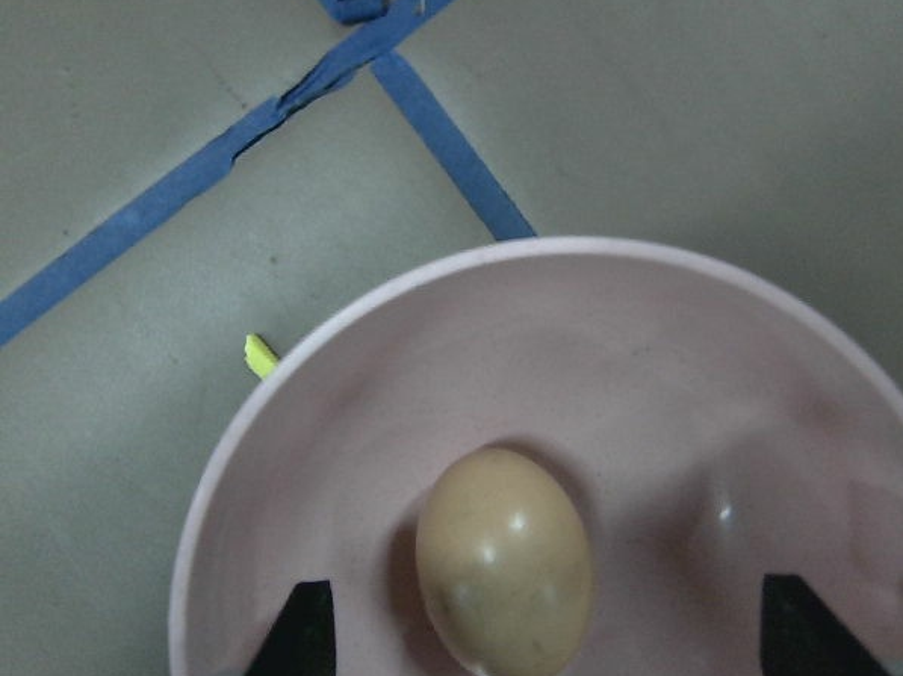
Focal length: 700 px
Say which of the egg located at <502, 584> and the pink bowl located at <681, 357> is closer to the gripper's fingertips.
egg

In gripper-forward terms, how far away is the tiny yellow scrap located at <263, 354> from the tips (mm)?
39

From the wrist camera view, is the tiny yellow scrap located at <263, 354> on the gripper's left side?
yes

